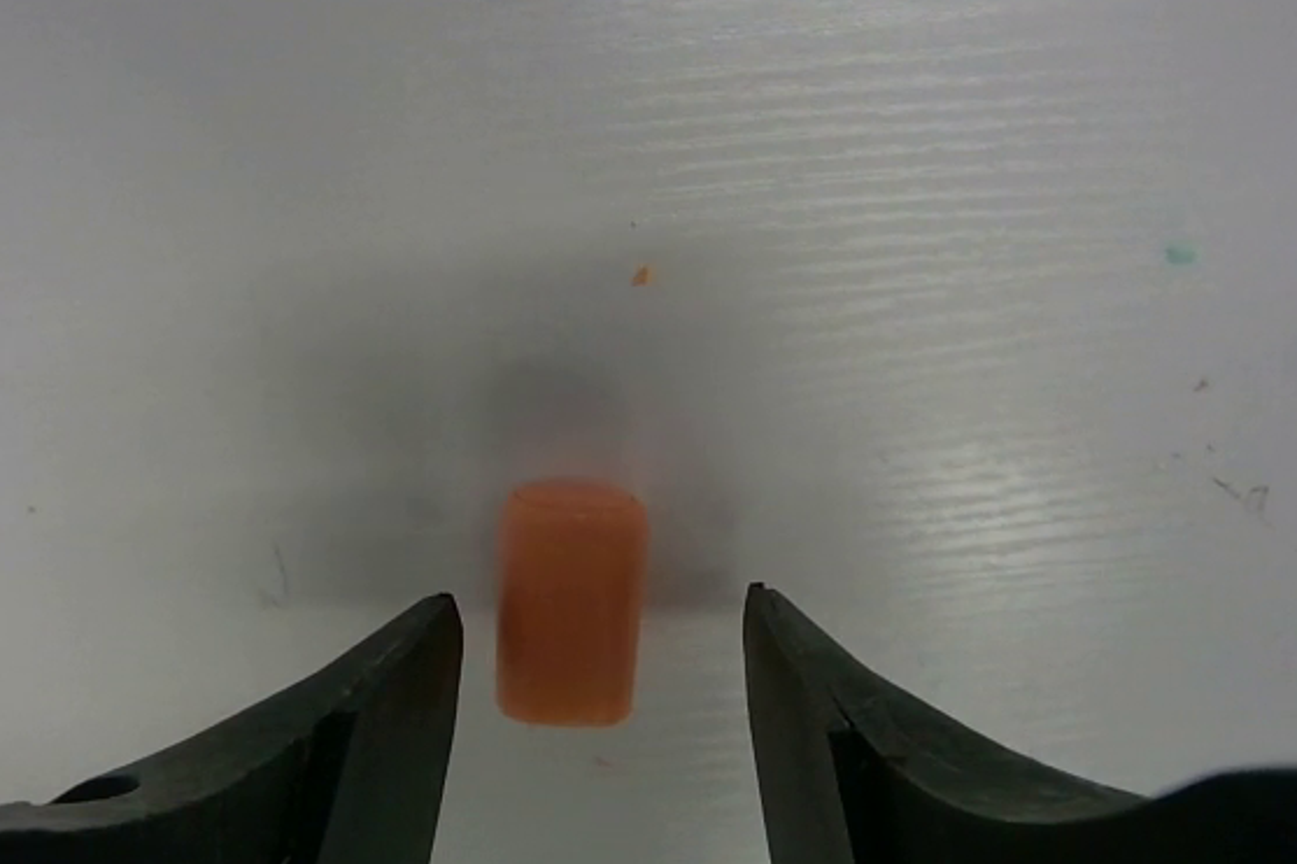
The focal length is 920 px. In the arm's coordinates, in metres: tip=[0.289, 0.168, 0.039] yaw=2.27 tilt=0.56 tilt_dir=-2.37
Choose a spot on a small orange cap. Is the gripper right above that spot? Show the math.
Small orange cap: pixel (569, 599)
Where the gripper would land: (601, 612)
Offset right in the picture: about -0.005 m
Offset up in the picture: about 0.004 m
Picture right, in the arm's axes = (cos(yaw), sin(yaw)) = (cos(2.27), sin(2.27)) = (-0.644, 0.765)
Picture up, in the arm's axes = (-sin(yaw), cos(yaw)) = (-0.765, -0.644)
Move = offset right * picture right + offset up * picture up = -0.005 * (-0.644, 0.765) + 0.004 * (-0.765, -0.644) = (0.000, -0.006) m
Target = tip + move = (0.289, 0.168) + (0.000, -0.006) = (0.289, 0.162) m
Length of the move = sqrt(0.000^2 + (-0.006)^2) = 0.006 m
Lined up (within 0.02 m)? 0.006 < 0.02, so yes
